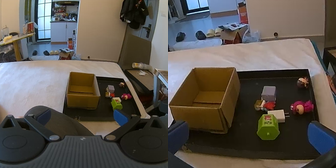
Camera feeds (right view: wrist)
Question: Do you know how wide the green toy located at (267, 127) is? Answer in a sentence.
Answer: Edge to edge, the green toy located at (267, 127) spans 5.1 cm.

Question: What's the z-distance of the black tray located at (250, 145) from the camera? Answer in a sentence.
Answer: The range from the camera to the black tray located at (250, 145) is 45.8 cm.

